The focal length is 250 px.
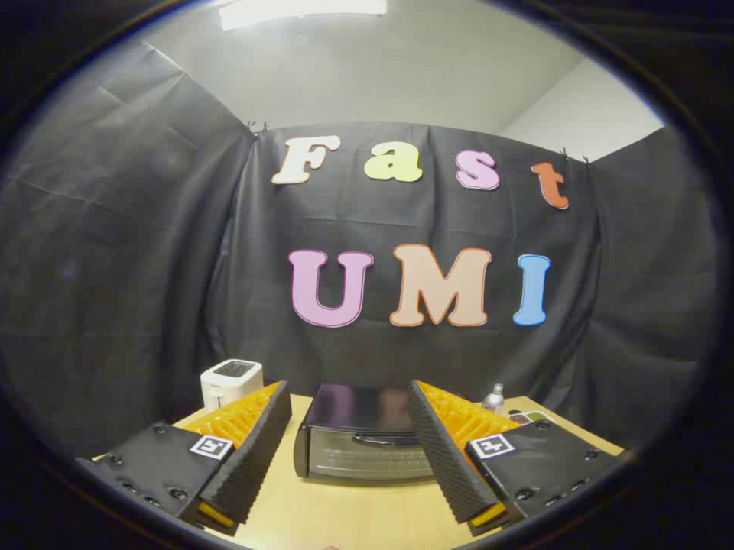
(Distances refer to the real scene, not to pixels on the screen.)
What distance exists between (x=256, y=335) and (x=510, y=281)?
38.42 inches

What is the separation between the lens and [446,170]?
891 millimetres

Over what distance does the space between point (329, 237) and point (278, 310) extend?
0.36 metres

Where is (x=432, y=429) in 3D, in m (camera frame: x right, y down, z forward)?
(0.030, 0.078, 0.088)

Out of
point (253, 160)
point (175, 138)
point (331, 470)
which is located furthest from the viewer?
point (253, 160)

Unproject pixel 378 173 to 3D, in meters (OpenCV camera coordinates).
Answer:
(0.048, -0.471, 0.931)

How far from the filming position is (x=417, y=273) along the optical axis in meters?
0.83

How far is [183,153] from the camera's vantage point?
2.074 feet

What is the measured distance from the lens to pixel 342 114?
1180 millimetres

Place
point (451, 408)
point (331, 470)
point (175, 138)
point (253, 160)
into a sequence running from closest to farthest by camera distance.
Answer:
point (451, 408) < point (331, 470) < point (175, 138) < point (253, 160)

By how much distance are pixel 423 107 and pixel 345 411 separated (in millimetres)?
1709

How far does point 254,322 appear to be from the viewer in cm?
87.4

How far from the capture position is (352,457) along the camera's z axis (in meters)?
0.30

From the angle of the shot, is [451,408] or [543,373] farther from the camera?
[543,373]

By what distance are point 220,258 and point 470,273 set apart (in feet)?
3.21

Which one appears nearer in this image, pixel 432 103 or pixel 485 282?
pixel 485 282

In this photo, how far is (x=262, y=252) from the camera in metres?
0.92

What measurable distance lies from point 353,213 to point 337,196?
11.1 cm

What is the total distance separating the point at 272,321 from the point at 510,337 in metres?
0.88

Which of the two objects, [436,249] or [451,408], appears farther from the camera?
[436,249]

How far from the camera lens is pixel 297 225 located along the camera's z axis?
0.92m

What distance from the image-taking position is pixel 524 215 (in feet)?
2.74

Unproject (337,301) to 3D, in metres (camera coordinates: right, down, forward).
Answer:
(-0.101, 0.104, 0.851)
